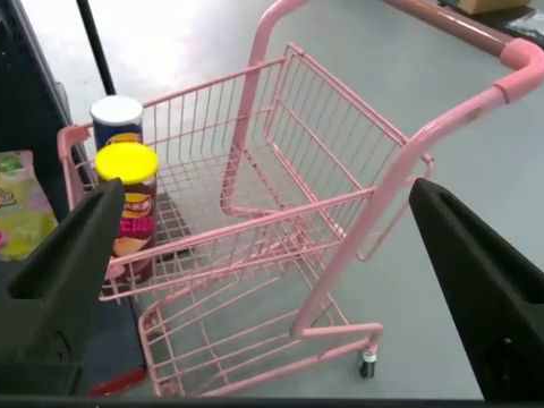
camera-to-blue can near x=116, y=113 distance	48 cm
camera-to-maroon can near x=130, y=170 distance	39 cm
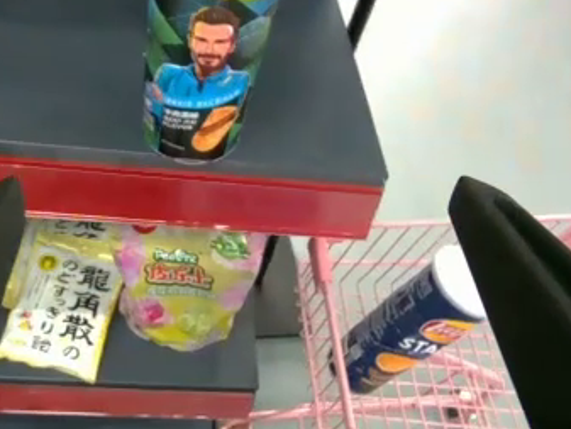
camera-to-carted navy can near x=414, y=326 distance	53 cm
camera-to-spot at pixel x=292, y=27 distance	47 cm
